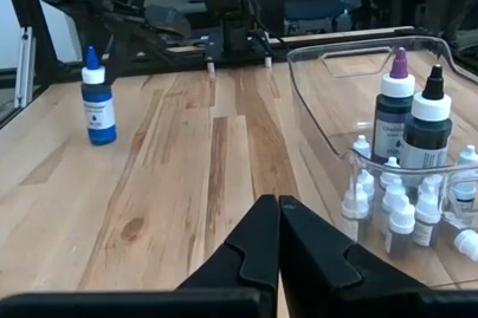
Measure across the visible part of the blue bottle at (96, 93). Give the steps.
True size ≈ 11.9 cm
Endpoints: (89, 46), (104, 143)
Size in the image = √((104 − 89)² + (143 − 46)²) = 98 px
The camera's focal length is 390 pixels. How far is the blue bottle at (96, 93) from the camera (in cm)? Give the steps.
Distance = focal length × true size ÷ size in the image = 390 × 11.9 ÷ 98 = 47.4 cm
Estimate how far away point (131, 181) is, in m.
0.410
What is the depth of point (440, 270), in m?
0.275
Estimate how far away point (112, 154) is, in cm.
46.8
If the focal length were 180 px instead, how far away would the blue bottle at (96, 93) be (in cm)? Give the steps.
Distance = focal length × true size ÷ size in the image = 180 × 11.9 ÷ 98 = 21.9 cm
